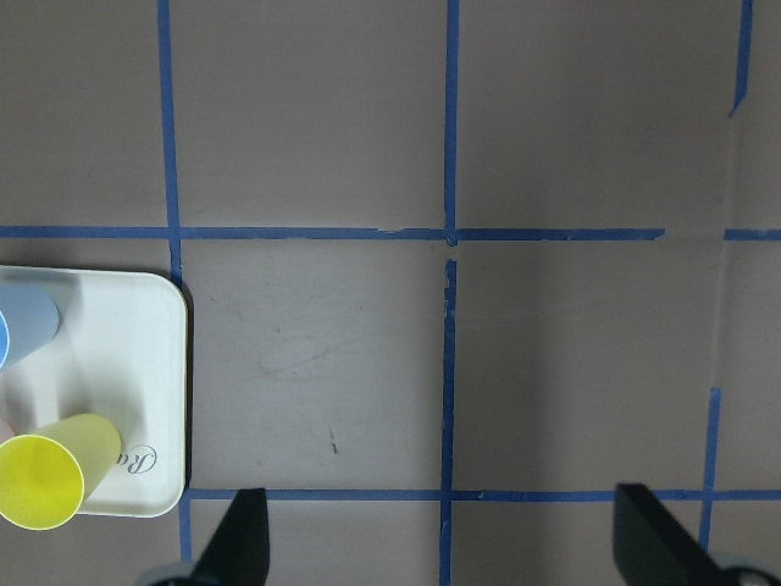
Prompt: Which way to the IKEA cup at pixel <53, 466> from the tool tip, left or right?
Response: Left

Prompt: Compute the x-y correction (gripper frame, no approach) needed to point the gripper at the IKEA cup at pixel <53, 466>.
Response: 302 mm to the left, 122 mm down

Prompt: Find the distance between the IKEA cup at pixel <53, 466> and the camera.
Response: 478 mm

